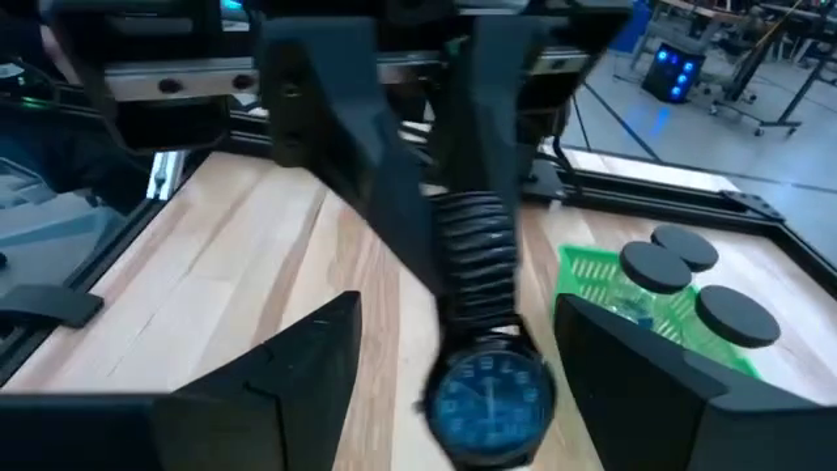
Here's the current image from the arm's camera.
Question: For the green basket located at (589, 263) to reach the black watch located at (489, 390), which vertical direction in the image does it need to move?
Answer: down

Question: Moving the gripper left: does that take it toward the green basket located at (589, 263)?
Answer: nope

Question: Seen from the camera, does the green basket located at (589, 263) appear farther or closer than the black watch located at (489, 390)?
Answer: farther

